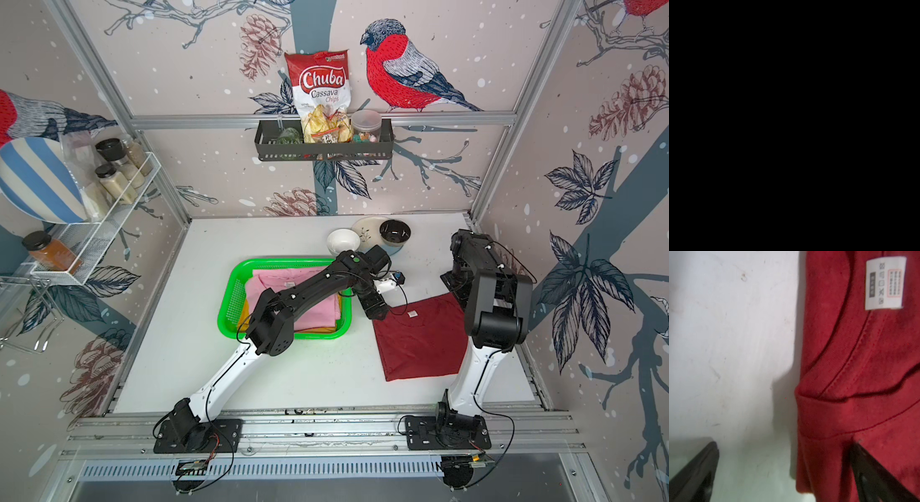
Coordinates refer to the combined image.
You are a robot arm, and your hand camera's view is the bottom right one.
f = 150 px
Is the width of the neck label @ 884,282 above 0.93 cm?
Yes
